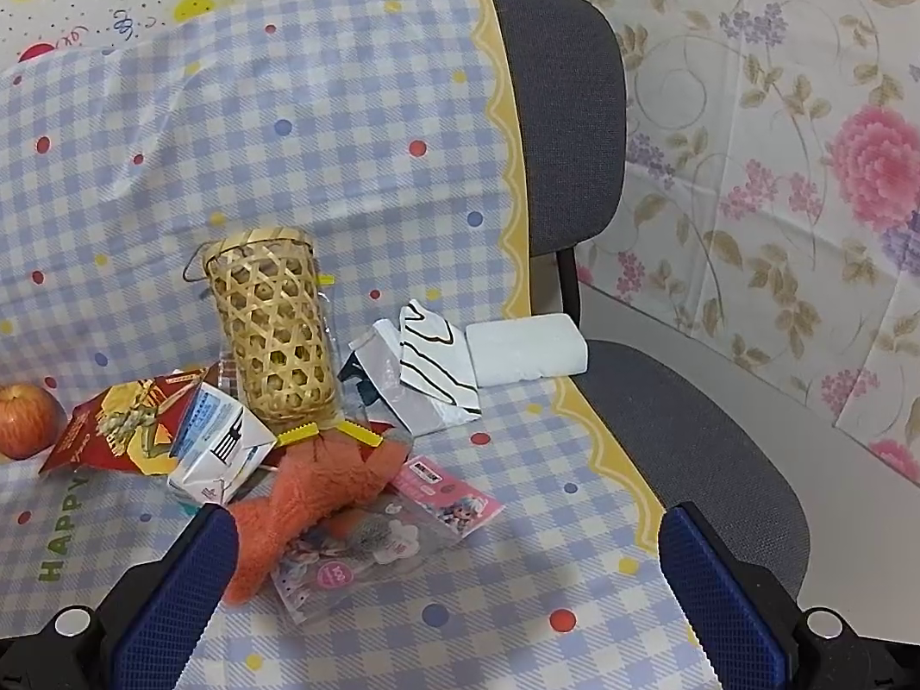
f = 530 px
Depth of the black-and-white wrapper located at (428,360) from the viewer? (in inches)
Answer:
Depth: 17.6 in.
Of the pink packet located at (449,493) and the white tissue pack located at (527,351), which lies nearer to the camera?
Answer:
The pink packet is closest.
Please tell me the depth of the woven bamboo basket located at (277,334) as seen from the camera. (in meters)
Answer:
It's 0.365 m away.
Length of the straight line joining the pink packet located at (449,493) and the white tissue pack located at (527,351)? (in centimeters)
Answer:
Just about 17.4 cm.
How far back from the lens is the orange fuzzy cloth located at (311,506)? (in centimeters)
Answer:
The orange fuzzy cloth located at (311,506) sits about 29.2 cm away.
